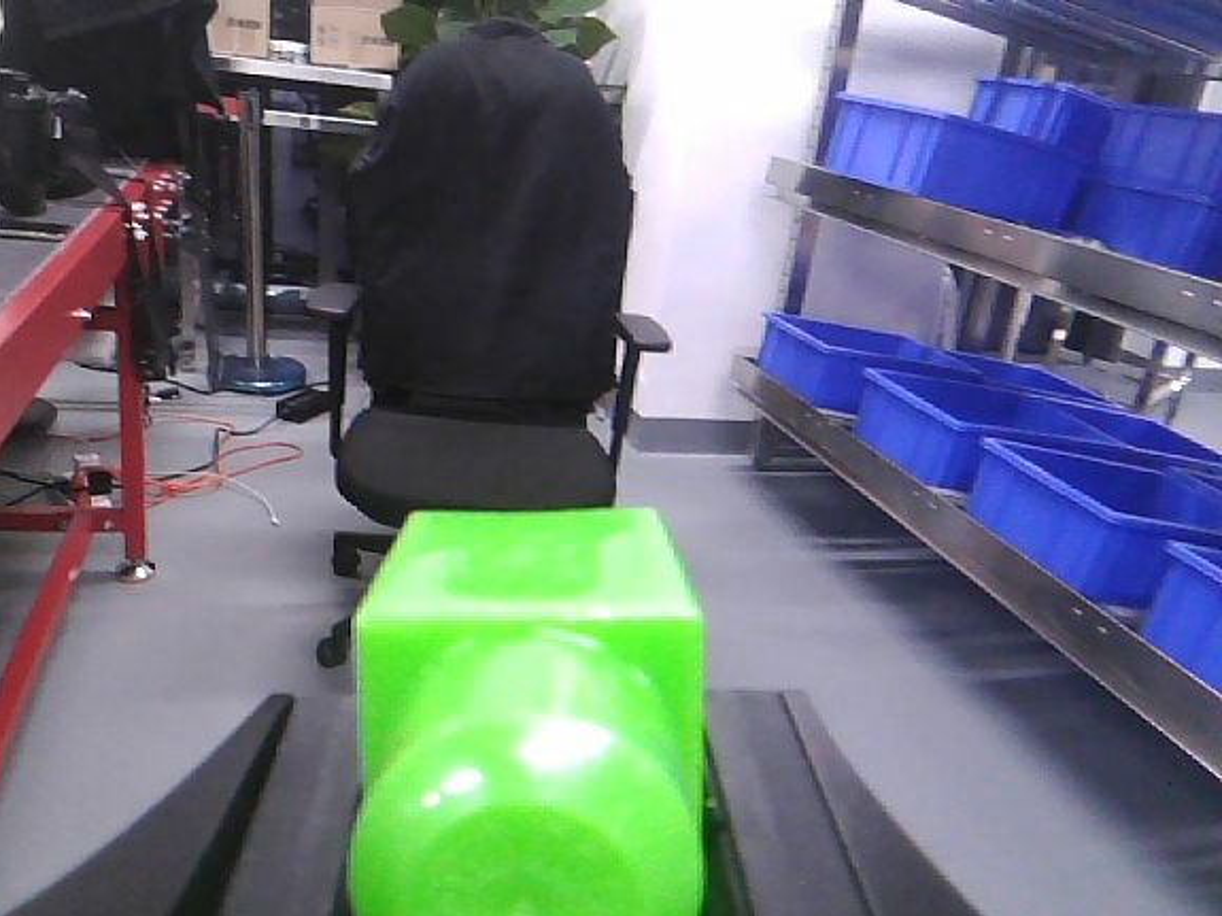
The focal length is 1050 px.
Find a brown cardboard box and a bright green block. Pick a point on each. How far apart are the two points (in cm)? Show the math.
Brown cardboard box: pixel (368, 52), depth ~ 361.8 cm
Bright green block: pixel (525, 866), depth ~ 7.6 cm
Offset across the image ~ 153.0 cm
Depth offset = 361.8 - 7.6 = 354.2 cm
Total distance = sqrt(offset across the image**2 + depth offset**2) = sqrt(153.0**2 + 354.2**2) = 385.8 cm
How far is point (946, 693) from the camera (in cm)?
205.3
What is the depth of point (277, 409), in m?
3.01
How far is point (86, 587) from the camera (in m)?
2.09
